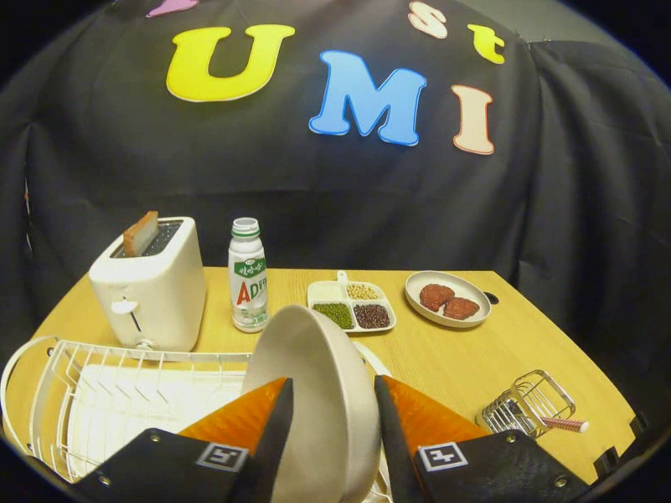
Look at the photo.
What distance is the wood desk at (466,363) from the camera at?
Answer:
38.1 centimeters
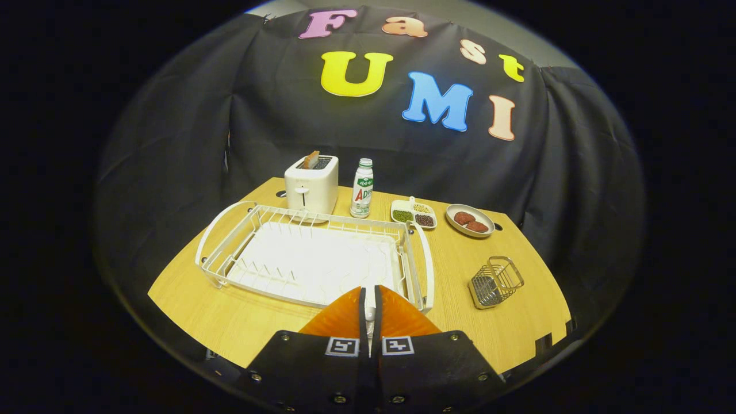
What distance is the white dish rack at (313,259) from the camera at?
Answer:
39.0 centimeters
